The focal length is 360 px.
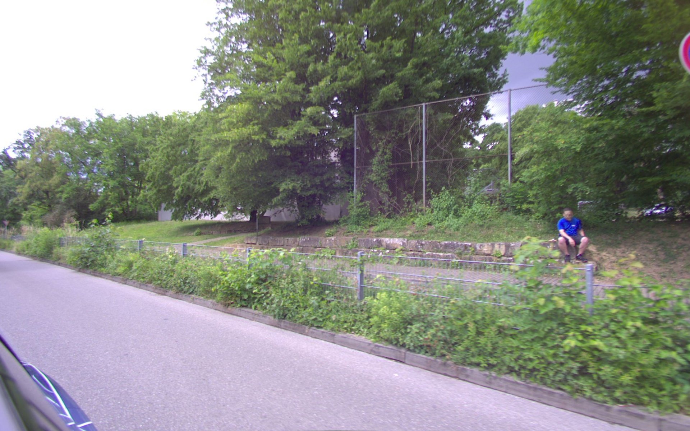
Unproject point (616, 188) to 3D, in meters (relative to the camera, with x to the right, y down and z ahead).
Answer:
(7.83, -0.70, 10.16)

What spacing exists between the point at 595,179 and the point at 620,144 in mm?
919

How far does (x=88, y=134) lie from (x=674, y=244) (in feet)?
187

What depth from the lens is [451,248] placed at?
10.3 m

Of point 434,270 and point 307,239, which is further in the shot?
point 307,239

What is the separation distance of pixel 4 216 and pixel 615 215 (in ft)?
260

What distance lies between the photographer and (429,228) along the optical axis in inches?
470

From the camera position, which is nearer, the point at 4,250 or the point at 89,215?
the point at 4,250

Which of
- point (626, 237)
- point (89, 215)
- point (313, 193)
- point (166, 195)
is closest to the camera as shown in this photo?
point (626, 237)

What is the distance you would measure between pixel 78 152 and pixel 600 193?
5248cm

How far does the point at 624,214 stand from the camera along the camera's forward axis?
33.3 feet

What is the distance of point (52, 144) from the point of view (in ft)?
160

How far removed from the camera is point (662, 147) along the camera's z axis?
8.08 meters

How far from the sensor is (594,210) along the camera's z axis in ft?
33.8

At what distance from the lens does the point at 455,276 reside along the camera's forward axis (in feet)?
29.0

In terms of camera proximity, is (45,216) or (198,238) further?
(45,216)

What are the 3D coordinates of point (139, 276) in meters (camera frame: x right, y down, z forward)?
(-4.74, 1.42, 8.49)

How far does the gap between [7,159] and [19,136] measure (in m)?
3.73

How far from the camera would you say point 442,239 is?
1116 cm

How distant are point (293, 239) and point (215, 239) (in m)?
12.2

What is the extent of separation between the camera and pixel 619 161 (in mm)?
9976

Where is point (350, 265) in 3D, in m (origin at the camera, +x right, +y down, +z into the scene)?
(0.33, 1.59, 11.40)

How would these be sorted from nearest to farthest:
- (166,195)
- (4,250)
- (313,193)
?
(313,193) < (4,250) < (166,195)
